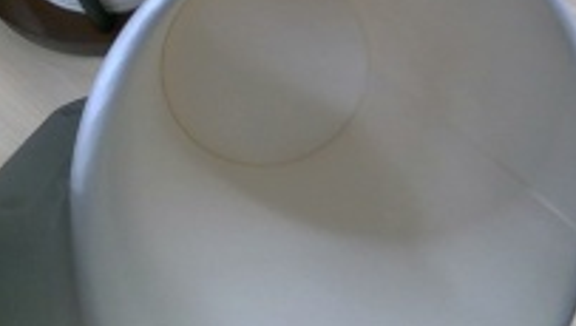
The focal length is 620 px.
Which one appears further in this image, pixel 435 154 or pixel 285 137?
pixel 285 137

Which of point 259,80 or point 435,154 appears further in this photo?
point 259,80

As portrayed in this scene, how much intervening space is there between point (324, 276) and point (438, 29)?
45 mm

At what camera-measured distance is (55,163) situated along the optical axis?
0.08m

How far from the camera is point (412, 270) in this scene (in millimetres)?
104

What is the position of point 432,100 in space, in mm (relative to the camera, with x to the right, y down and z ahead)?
(26, -11, 112)

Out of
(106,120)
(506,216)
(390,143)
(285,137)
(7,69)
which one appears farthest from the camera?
(7,69)

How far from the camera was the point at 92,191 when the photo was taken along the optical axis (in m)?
0.07

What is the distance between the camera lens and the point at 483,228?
0.10m

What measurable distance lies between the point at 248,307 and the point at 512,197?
0.04 meters

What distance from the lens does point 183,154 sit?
13.4cm

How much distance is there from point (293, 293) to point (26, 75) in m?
0.16

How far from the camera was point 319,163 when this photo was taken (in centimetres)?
14.0

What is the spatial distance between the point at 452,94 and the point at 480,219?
0.02 meters

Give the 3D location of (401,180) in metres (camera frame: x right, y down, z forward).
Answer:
(0.022, 0.003, 0.120)

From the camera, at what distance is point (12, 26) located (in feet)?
0.72

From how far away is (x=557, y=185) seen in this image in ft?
0.29

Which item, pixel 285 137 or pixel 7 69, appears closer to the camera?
pixel 285 137

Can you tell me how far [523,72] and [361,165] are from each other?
0.161ft

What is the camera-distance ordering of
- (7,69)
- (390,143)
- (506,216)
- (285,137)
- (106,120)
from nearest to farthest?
(106,120) < (506,216) < (390,143) < (285,137) < (7,69)

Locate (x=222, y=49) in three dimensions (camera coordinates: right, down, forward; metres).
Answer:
(-0.014, -0.025, 0.131)

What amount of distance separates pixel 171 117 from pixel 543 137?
8.0cm

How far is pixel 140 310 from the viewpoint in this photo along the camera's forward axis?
0.280 feet
